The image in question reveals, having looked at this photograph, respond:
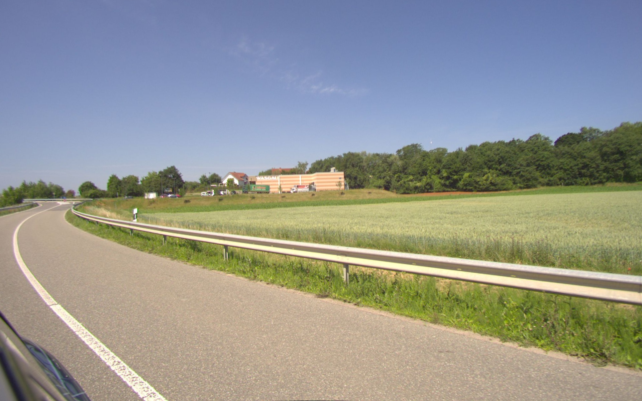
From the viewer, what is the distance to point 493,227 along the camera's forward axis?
1547 centimetres

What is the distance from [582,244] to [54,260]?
1522 centimetres

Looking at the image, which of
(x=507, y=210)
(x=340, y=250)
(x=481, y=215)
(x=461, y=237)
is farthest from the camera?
(x=507, y=210)

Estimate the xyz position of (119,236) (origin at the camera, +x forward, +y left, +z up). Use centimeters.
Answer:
(1409, 830, -154)

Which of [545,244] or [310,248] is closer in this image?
[545,244]

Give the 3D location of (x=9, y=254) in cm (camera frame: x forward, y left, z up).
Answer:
(1047, 961, -167)

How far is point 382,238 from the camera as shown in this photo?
46.4 feet

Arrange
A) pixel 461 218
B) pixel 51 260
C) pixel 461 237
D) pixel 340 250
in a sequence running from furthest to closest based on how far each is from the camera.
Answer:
pixel 461 218, pixel 340 250, pixel 461 237, pixel 51 260

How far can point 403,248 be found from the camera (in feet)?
43.5

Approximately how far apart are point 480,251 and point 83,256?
497 inches

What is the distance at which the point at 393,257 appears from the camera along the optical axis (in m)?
12.5

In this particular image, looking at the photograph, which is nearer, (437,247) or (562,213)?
(437,247)

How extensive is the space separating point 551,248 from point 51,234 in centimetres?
2244

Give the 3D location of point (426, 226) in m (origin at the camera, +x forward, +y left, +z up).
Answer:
(17.12, -5.69, -1.35)

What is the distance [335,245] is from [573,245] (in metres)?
8.77

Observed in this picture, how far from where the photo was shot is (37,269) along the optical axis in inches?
314

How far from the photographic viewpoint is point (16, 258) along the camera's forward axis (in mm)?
9714

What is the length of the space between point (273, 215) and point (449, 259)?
26.6 m

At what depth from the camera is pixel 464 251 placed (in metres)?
12.0

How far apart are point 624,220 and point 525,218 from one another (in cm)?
454

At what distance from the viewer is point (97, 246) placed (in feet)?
41.1

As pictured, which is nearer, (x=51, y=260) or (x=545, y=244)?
(x=51, y=260)

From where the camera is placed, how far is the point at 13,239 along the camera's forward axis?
1511 cm
